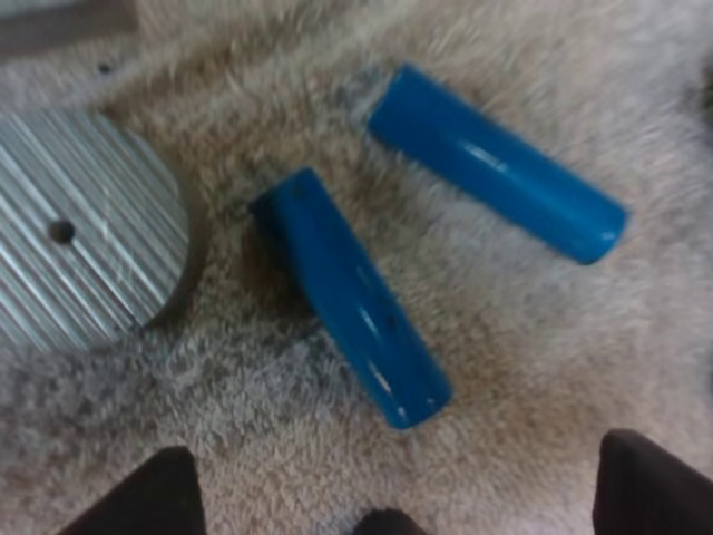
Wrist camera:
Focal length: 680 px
Which way should the round metal block at (100, 256) slide to get closer to the centre of the photo, left or right?
right
Were the round metal block at (100, 256) exchanged with an item placed at the very middle of the picture, in which direction, right or left, would the round metal block at (100, 256) be carried?
right
